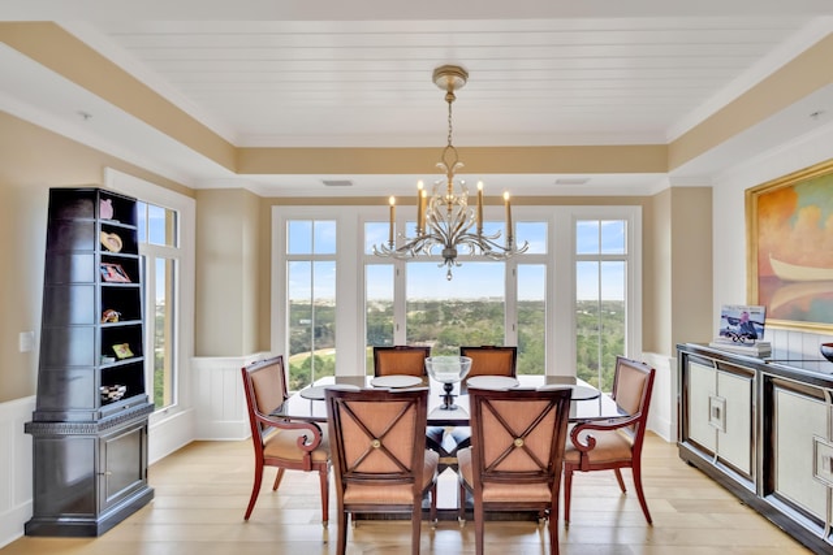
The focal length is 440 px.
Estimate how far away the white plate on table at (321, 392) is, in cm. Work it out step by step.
Endpoints: (299, 394), (361, 389)
Physical size ≈ 39.7 cm
Apparent size = √((361 - 299)² + (394 - 389)²) = 62 px
Depth = focal length · physical size / apparent size = 440 · 39.7 / 62 = 281.7 cm
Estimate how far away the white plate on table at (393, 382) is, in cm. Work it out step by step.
Endpoints: (370, 382), (422, 380)
Physical size ≈ 36.1 cm
Apparent size = √((422 - 370)² + (382 - 380)²) = 52 px
Depth = focal length · physical size / apparent size = 440 · 36.1 / 52 = 305.5 cm
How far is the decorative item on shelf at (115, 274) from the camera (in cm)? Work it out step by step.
Endpoints: (101, 276), (129, 277)
Physical size ≈ 18.3 cm
Apparent size = √((129 - 101)² + (277 - 276)²) = 28 px
Depth = focal length · physical size / apparent size = 440 · 18.3 / 28 = 287.6 cm
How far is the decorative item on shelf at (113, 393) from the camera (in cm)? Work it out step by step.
Endpoints: (99, 391), (127, 391)
Physical size ≈ 17.2 cm
Apparent size = 127 - 99 = 28 px
Depth = focal length · physical size / apparent size = 440 · 17.2 / 28 = 270.3 cm
